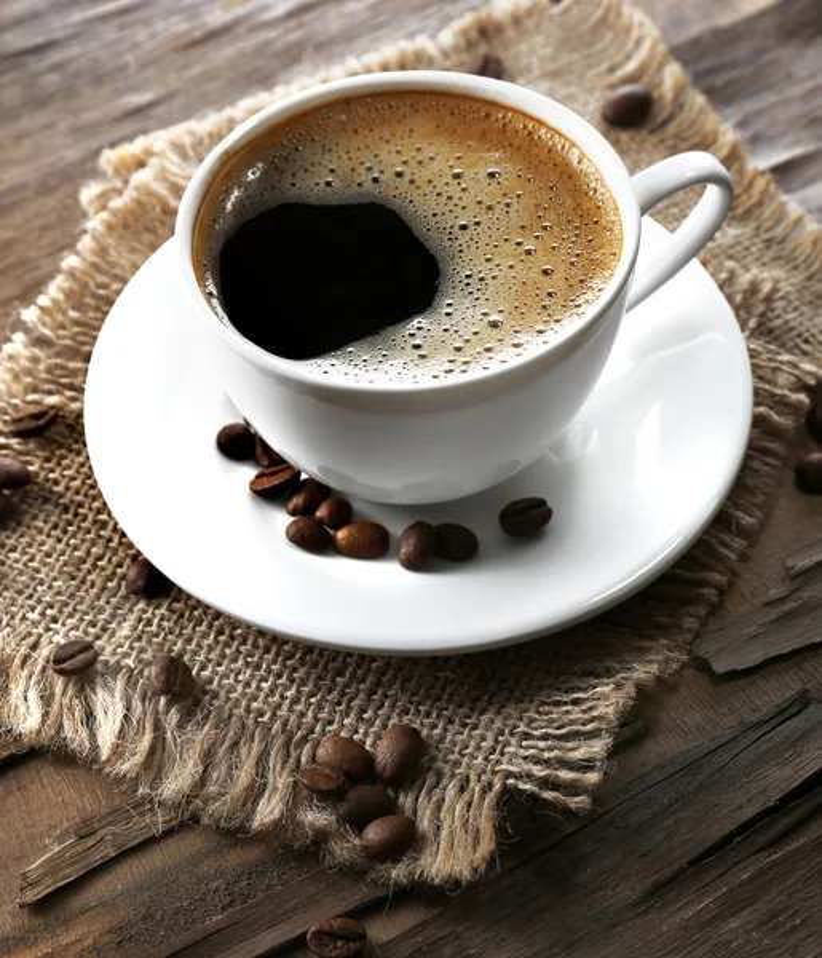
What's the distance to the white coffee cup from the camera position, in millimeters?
roughly 360 millimeters
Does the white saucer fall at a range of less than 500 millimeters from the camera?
yes
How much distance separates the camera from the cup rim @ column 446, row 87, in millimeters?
roughly 415 millimeters
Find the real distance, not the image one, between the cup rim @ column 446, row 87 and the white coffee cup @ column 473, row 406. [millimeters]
roughly 92 millimeters
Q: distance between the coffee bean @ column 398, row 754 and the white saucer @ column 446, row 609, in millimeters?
roughly 31 millimeters
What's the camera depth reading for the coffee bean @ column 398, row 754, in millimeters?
roughly 372 millimeters
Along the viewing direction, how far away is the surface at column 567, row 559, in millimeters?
roughly 382 millimeters
